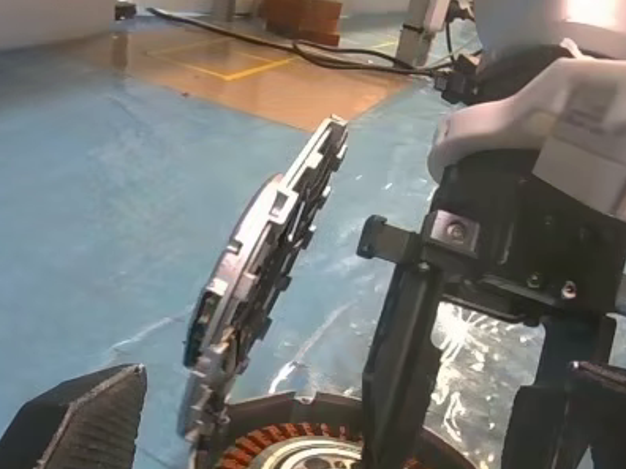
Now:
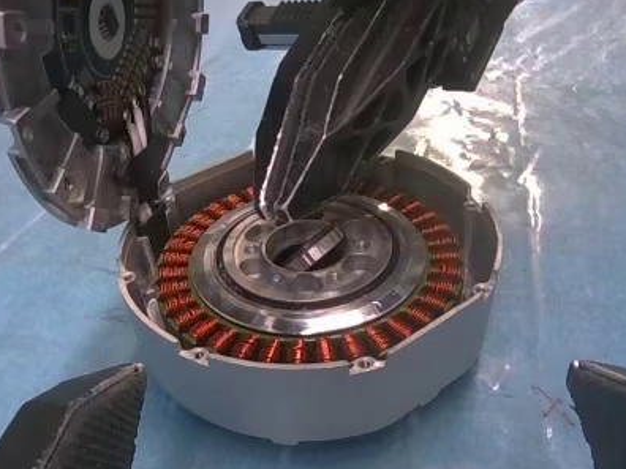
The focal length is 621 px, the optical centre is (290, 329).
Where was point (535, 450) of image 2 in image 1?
out of view
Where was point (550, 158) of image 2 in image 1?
hidden
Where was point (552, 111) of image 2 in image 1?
hidden
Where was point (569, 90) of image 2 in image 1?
hidden
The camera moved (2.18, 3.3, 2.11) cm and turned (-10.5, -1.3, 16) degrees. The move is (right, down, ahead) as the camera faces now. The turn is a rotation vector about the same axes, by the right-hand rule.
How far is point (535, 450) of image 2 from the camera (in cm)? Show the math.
Same point in image 1: out of view, so can't triangulate
Estimated depth ~ 13.6 cm
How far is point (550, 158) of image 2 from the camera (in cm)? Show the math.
Same point in image 1: hidden, so can't triangulate
Estimated depth ~ 22.9 cm
